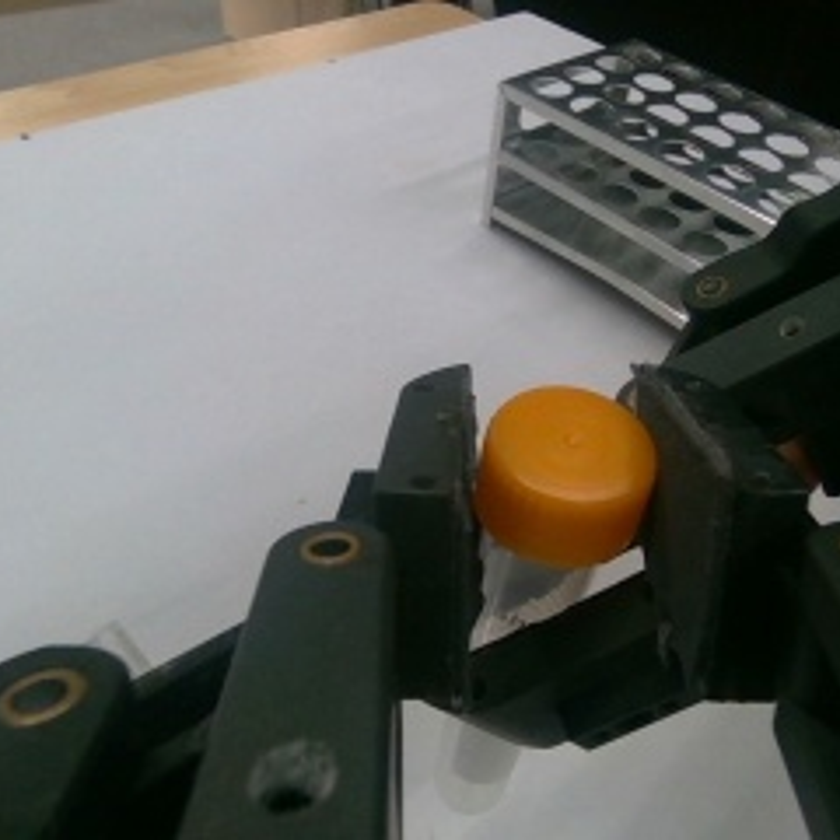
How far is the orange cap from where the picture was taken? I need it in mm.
90 mm
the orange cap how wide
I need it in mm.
20 mm
